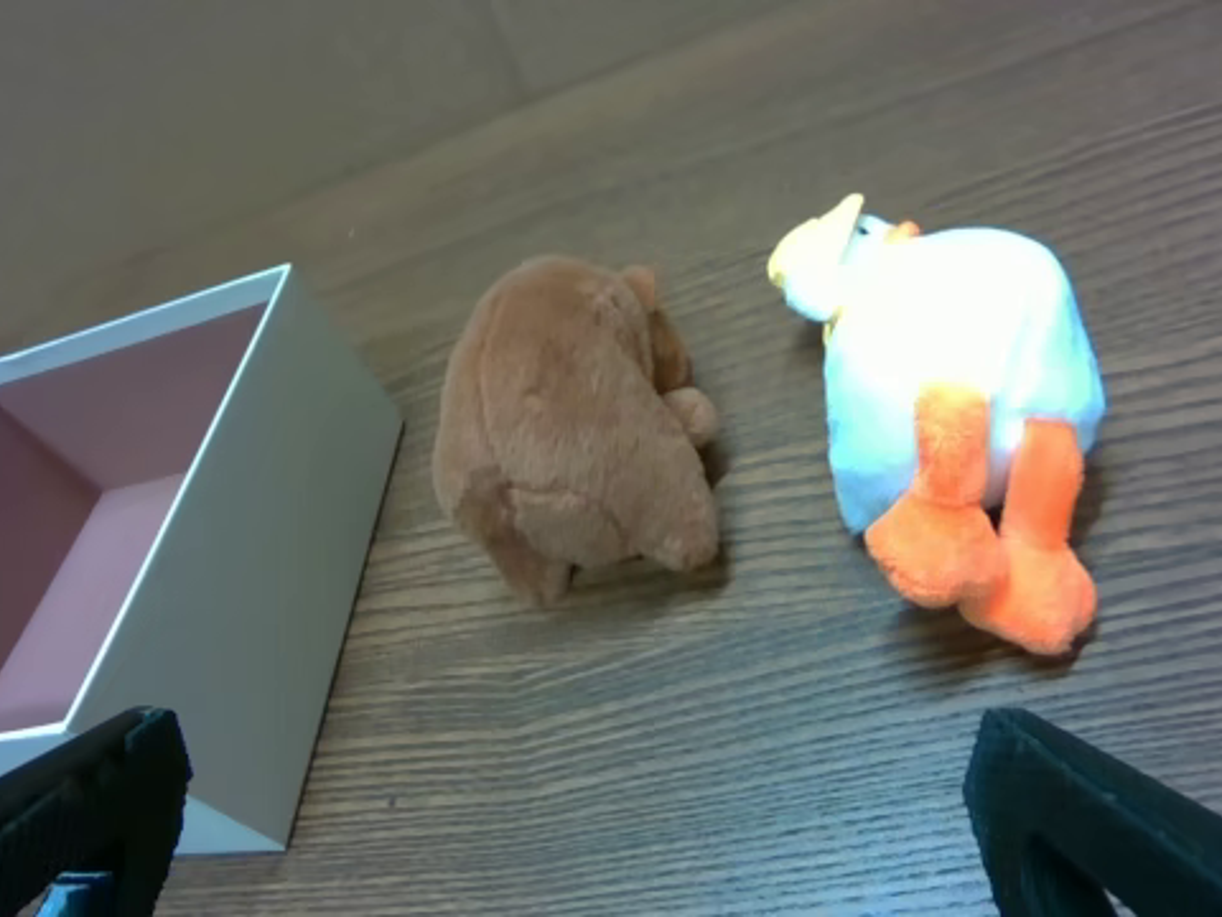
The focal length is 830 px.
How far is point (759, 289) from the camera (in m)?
0.35
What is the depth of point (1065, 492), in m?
0.21
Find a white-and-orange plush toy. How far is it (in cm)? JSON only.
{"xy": [966, 390], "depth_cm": 20.2}
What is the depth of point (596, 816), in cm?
23.1
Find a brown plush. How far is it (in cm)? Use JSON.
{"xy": [568, 480], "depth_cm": 23.3}
